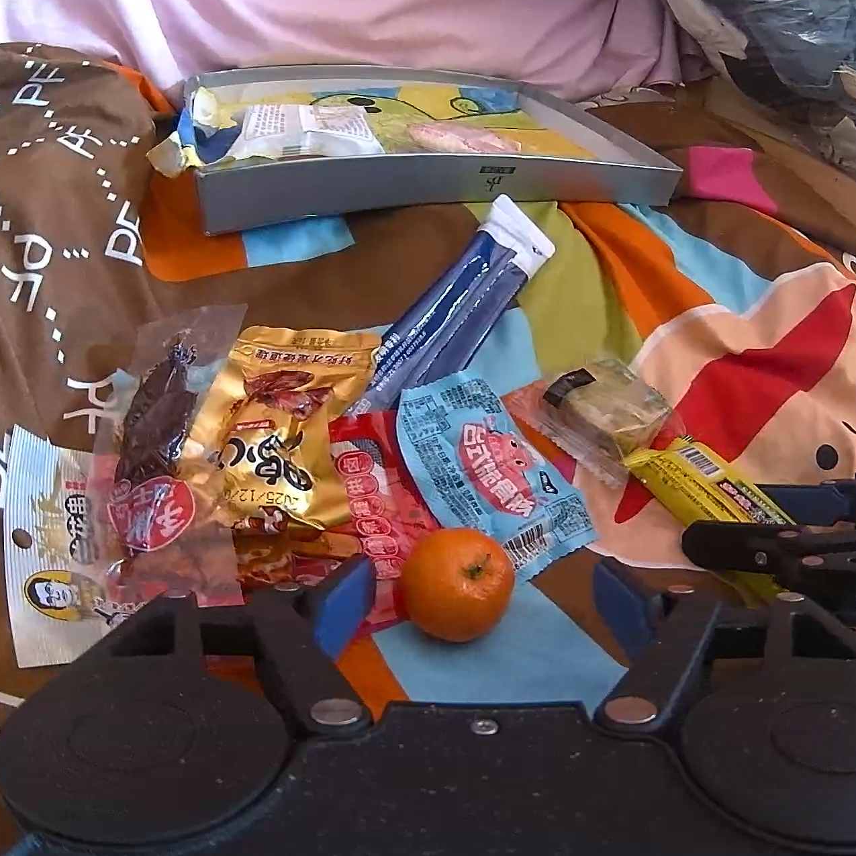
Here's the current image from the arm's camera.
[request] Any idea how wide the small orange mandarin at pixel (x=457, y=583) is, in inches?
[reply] About 1.3in
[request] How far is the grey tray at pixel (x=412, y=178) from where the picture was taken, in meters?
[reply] About 0.239m
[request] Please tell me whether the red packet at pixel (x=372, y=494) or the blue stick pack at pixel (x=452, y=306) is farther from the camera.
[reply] The blue stick pack
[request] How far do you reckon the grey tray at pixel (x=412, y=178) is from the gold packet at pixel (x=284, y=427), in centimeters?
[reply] About 16.1cm
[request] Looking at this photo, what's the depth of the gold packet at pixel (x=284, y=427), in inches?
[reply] About 6.2in
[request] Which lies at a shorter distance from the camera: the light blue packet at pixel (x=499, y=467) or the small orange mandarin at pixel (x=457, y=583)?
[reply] The small orange mandarin
